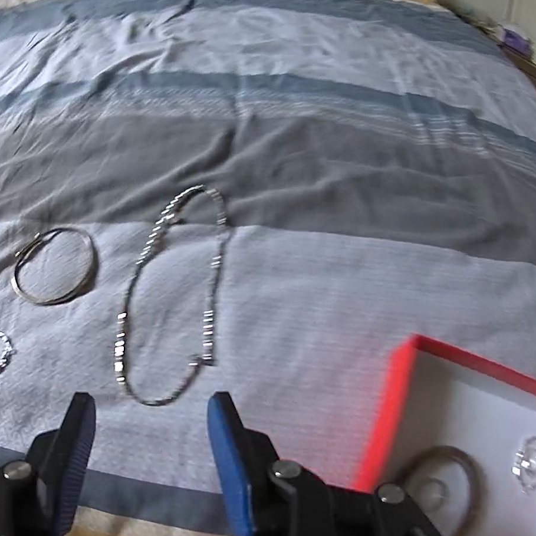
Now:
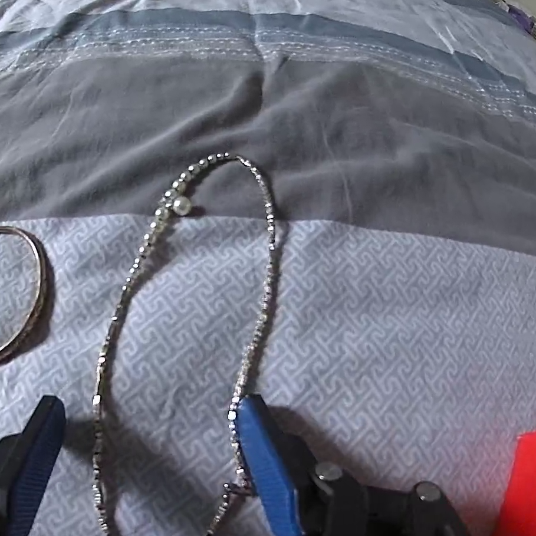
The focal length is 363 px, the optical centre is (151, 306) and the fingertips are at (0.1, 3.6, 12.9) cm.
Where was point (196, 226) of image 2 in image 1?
[181, 229]
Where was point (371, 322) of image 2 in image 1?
[276, 280]
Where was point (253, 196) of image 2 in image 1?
[215, 212]
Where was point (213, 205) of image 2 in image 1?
[192, 217]
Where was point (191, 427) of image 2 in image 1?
[173, 331]
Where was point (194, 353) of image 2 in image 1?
[175, 293]
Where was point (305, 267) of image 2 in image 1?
[240, 250]
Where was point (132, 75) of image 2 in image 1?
[149, 131]
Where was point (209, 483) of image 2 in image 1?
[181, 359]
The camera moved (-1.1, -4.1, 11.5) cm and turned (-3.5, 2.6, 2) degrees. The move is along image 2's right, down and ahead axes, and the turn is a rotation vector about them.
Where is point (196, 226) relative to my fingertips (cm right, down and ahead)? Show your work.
In image 1: (181, 229)
Lens distortion: small
Without the rotation = (181, 229) rotated by (3.5, -2.6, -2) degrees = (162, 205)
Disparity in x = 162 - 196 = -34 px
Pixels from centre = 162 - 151 = 11 px
Depth = (focal length * move right - pixels from centre * move ahead) / disparity = (363 * (-1.1) - 11 * 11.5) / (-34) = (-399.3 - 126.5) / (-34) = -525.8 / (-34) = 15.5 cm
Right of the camera = (x - centre x) * depth / focal length = (196 - 151) * 15.5 / 363 = 1.9 cm
Down from the camera = (y - centre y) * depth / focal length = (226 - 306) * 15.5 / 363 = -3.4 cm
Offset = (right, down, depth) - fingertips = (1.9, -3.4, 15.5) - (0.1, 3.6, 12.9) = (1.8, -7.0, 2.6) cm
Between the fingers? no
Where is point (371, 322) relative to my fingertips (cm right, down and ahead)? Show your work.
In image 1: (276, 280)
Lens distortion: too large to triangulate
Depth ~ 12.1 cm
Right of the camera ~ 8.5 cm
Down from the camera ~ 0.6 cm
Offset = (right, down, depth) - fingertips = (8.5, 0.6, 12.1) - (0.1, 3.6, 12.9) = (8.4, -3.0, -0.8) cm
Between the fingers? no
